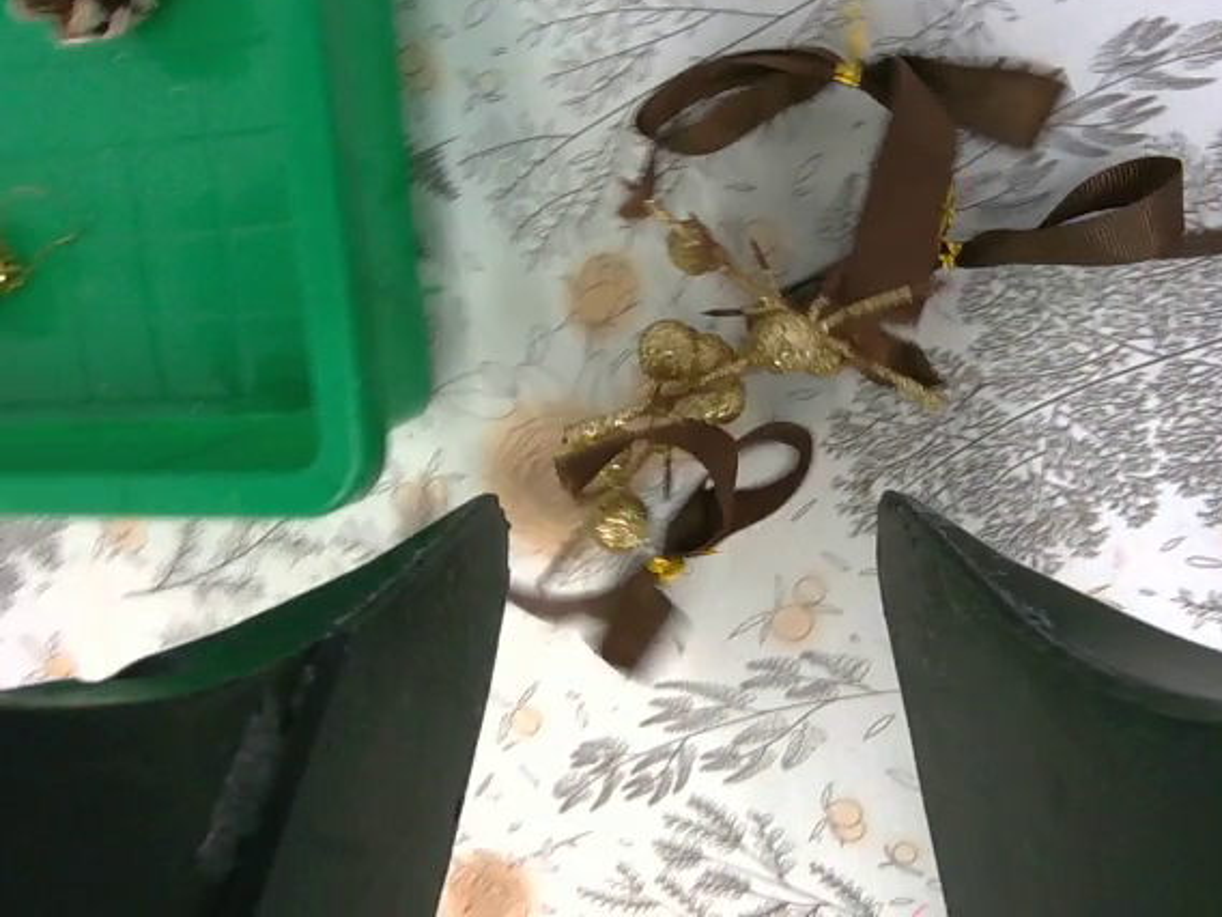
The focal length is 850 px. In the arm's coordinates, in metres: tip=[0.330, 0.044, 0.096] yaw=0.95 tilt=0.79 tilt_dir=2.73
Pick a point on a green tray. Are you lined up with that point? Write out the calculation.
Green tray: pixel (218, 356)
Going straight down, the gripper lands at: (753, 449)
Gap right in the image ≈ -0.163 m
Gap up in the image ≈ 0.025 m
Image right, in the arm's axes = (cos(yaw), sin(yaw)) = (cos(0.95), sin(0.95)) = (0.582, 0.813)
Image up, in the arm's axes = (-sin(yaw), cos(yaw)) = (-0.813, 0.582)
Move = gap right × image right + gap up × image up = -0.163 × (0.582, 0.813) + 0.025 × (-0.813, 0.582) = (-0.115, -0.118) m
New position = tip + move = (0.330, 0.044) + (-0.115, -0.118) = (0.215, -0.074) m
Distance to move = √((-0.115)² + (-0.118)²) = 0.165 m
Lined up (within 0.02 m)? 0.165 ≥ 0.02, so no
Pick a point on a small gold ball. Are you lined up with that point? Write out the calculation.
Small gold ball: pixel (624, 519)
Going straight down, the gripper lands at: (753, 449)
Gap right in the image ≈ -0.031 m
Gap up in the image ≈ -0.017 m
Image right, in the arm's axes = (cos(yaw), sin(yaw)) = (cos(0.95), sin(0.95)) = (0.582, 0.813)
Image up, in the arm's axes = (-sin(yaw), cos(yaw)) = (-0.813, 0.582)
Move = gap right × image right + gap up × image up = -0.031 × (0.582, 0.813) + (-0.017) × (-0.813, 0.582) = (-0.004, -0.035) m
New position = tip + move = (0.330, 0.044) + (-0.004, -0.035) = (0.326, 0.009) m
Distance to move = √((-0.004)² + (-0.035)²) = 0.035 m
Lined up (within 0.02 m)? 0.035 ≥ 0.02, so no
